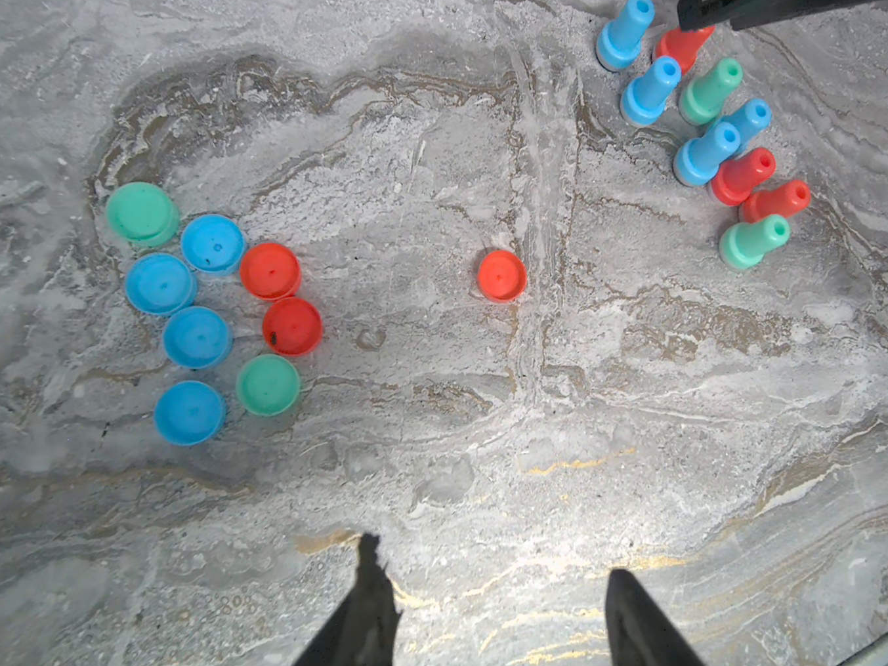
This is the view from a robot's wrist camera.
[request] Where would you grab the green cap located at (143, 214), its right or left side, to pull it in toward the middle of the image?
[reply] right
[request] If this shot were printed on clear film and looked at from the front, would the green cap located at (143, 214) appear on the left or right of the small red cap located at (292, 321)?
[reply] left
[request] If a horizontal line swept up the image from its bottom edge, which would it touch first, the blue cap located at (191, 405) or the green cap located at (143, 214)?
[reply] the blue cap
[request] Is the small red cap located at (292, 321) neither right of the centre nor in the exact middle of the photo?
[reply] yes
[request] Measuring x from the photo's centre, increasing to the right, is the blue cap located at (191, 405)'s horizontal error negative or positive?
[reply] negative
[request] To push the blue cap located at (191, 405) off the nearer of the photo's left and right edges, which side of it do I poke, left or right?
[reply] right
